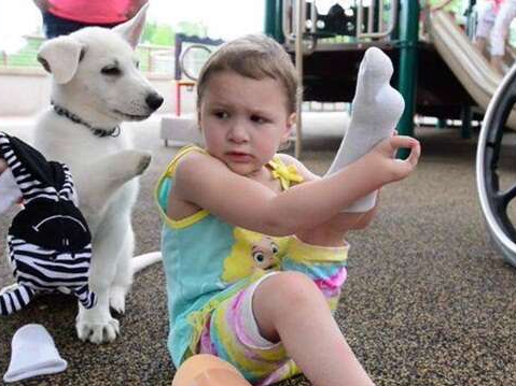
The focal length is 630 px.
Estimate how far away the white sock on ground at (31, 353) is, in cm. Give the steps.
Opposite edges: (8, 365), (67, 365)
Actual size ~ 8.0 cm
Apparent size = 67 - 8 = 59 px
Distance = focal length * actual size / apparent size = 630 * 8.0 / 59 = 85.4 cm
